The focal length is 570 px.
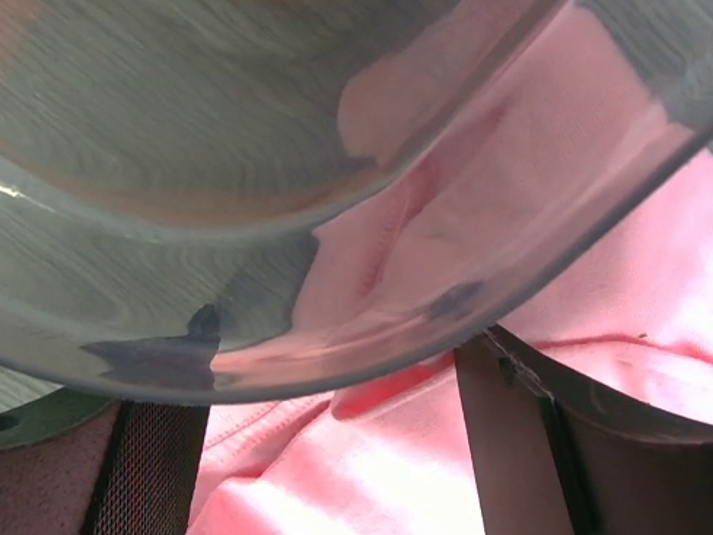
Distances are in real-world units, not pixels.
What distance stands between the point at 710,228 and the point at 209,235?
123mm

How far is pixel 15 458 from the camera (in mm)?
56

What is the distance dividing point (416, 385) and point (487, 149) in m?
0.066

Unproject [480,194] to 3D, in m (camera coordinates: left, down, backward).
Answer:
(-0.030, -0.018, -0.138)

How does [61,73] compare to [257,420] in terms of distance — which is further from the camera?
[257,420]

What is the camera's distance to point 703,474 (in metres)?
0.049

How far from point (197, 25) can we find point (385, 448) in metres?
0.121

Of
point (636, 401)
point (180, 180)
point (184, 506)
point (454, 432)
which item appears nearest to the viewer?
point (636, 401)

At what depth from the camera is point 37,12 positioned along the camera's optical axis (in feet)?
0.396

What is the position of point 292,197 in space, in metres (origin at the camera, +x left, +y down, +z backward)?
(0.016, -0.017, -0.139)

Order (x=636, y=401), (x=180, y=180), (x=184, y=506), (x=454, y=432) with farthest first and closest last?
1. (x=454, y=432)
2. (x=180, y=180)
3. (x=184, y=506)
4. (x=636, y=401)

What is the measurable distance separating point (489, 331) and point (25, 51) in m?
0.119

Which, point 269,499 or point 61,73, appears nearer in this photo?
point 61,73

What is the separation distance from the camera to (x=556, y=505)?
3.24 inches

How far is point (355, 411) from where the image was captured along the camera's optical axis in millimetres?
160

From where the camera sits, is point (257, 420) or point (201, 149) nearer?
point (201, 149)

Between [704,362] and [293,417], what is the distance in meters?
0.114

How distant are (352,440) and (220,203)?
0.251 ft

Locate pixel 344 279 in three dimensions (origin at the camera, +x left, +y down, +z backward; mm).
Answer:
(3, 3, -146)

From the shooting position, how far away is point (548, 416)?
0.085 metres

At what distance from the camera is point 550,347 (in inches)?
6.02

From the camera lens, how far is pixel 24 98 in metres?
0.128

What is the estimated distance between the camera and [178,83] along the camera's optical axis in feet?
0.418
